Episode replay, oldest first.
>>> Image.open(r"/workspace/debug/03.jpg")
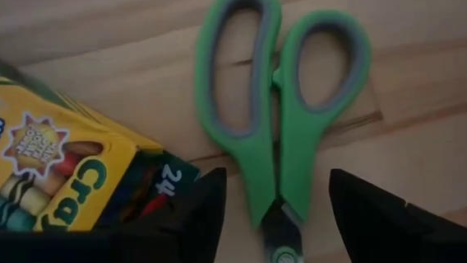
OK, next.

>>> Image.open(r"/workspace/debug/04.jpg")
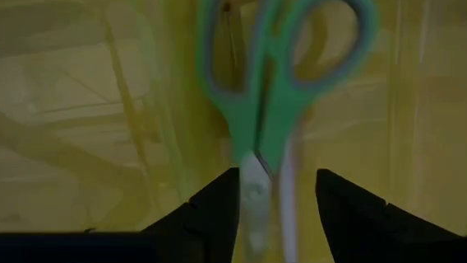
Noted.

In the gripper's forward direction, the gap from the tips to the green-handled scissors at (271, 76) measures 2.2 centimetres.
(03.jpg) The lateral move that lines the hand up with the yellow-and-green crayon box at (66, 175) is 7.3 centimetres to the left.
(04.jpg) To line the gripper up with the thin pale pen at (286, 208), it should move 0.7 centimetres to the right and 3.9 centimetres down.
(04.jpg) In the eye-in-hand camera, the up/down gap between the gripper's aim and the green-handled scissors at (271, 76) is 4.0 centimetres up.
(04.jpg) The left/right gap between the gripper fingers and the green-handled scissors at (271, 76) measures 0.4 centimetres to the left.
